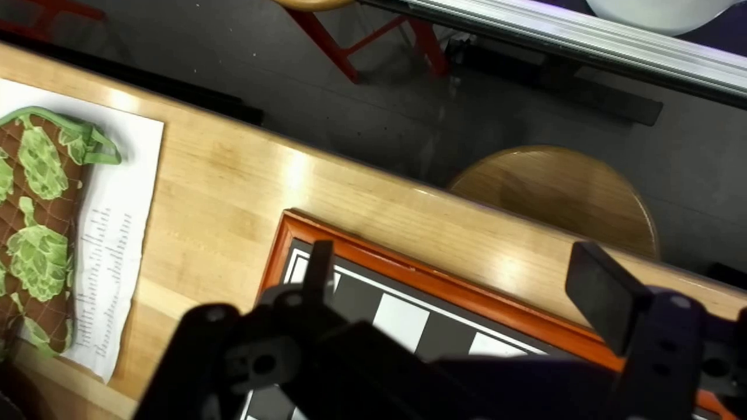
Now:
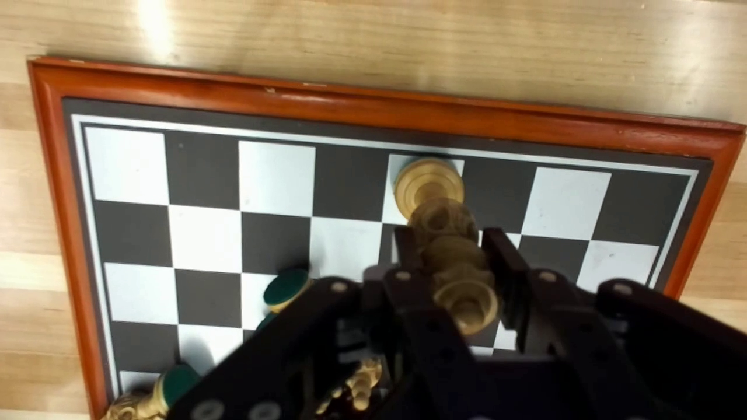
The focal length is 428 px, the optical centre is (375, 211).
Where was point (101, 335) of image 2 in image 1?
hidden
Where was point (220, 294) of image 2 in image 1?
hidden
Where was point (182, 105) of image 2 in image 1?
[357, 262]
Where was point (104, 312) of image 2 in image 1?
hidden
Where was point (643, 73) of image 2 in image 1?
hidden
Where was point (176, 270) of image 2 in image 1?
hidden
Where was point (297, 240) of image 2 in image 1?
hidden
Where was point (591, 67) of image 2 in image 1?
hidden
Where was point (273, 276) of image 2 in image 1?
hidden
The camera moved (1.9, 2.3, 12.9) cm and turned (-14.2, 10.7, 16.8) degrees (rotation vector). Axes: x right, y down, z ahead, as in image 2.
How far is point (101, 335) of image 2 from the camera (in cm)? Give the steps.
Same point in image 1: hidden, so can't triangulate
Estimated depth ≈ 27.1 cm
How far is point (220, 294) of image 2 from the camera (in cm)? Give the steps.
Same point in image 1: hidden, so can't triangulate
Estimated depth ≈ 25.9 cm
